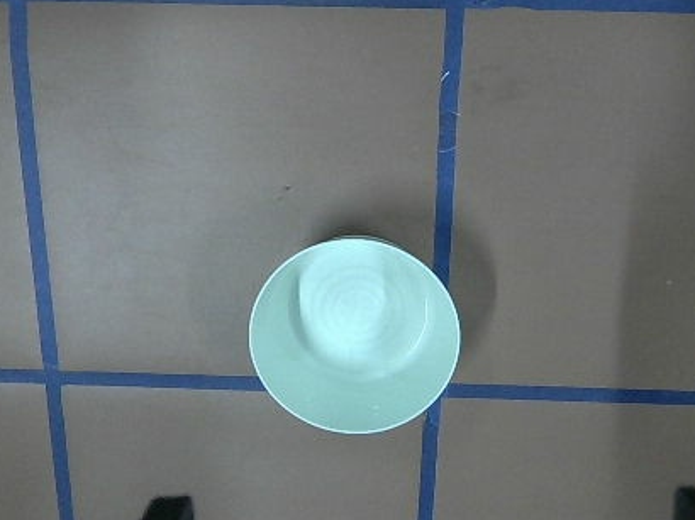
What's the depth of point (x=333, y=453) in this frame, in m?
0.519 m
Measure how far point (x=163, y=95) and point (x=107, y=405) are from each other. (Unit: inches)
8.1 in
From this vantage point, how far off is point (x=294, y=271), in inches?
18.2 in
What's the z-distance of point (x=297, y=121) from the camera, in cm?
44.9 cm
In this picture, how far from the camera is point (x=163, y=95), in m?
0.449 m
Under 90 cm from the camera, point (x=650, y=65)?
Yep
